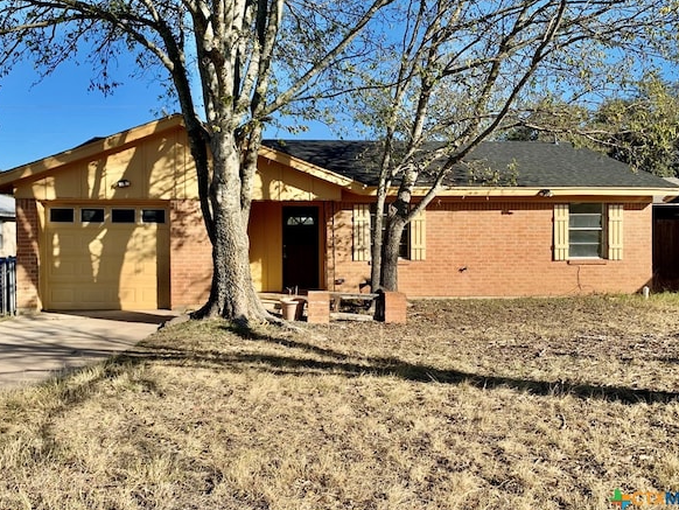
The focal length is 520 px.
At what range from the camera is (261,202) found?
1294 centimetres

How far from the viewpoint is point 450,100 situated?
10.3m

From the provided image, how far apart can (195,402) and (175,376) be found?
0.94 m

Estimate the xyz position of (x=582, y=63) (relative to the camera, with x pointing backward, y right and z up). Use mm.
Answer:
(-8803, 4143, 3259)

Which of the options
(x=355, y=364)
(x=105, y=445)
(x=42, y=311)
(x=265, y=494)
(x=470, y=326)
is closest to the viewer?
(x=265, y=494)

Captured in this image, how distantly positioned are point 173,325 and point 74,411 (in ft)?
13.5

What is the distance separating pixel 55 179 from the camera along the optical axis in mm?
10726

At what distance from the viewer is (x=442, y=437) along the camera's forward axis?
4165 mm

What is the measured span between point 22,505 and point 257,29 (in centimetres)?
828

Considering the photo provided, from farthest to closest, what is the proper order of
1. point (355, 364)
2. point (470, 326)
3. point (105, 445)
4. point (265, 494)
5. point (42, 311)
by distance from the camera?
1. point (42, 311)
2. point (470, 326)
3. point (355, 364)
4. point (105, 445)
5. point (265, 494)

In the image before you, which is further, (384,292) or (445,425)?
(384,292)

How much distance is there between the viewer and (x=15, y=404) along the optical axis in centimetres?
483

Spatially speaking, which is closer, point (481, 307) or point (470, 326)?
point (470, 326)

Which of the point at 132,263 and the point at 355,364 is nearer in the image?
the point at 355,364

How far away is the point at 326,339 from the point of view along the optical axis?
25.7ft

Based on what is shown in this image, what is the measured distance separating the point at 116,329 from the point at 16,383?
135 inches

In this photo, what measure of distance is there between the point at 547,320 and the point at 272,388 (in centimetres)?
633

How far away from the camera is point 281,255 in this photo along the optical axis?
1308cm

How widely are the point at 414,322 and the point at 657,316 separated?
4.62m

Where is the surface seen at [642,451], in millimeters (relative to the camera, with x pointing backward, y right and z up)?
(-3885, 2245, -1452)

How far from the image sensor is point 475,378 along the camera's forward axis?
18.8 feet

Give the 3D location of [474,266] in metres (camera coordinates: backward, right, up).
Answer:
(-12.65, 3.27, -0.28)

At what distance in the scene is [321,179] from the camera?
1112 cm
